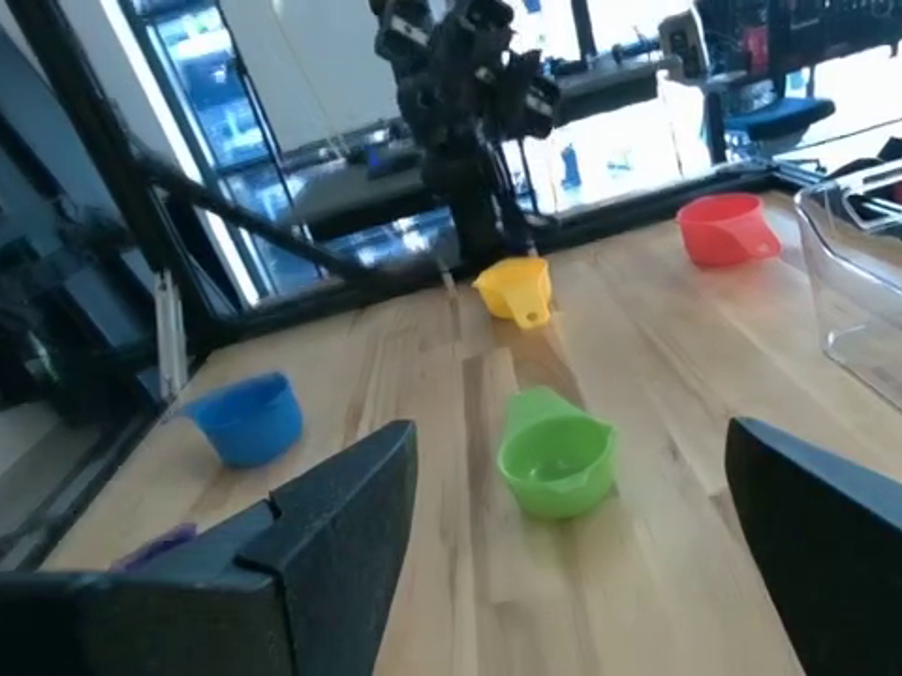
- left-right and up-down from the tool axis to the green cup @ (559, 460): right 1 cm and down 15 cm
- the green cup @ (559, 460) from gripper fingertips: 27 cm
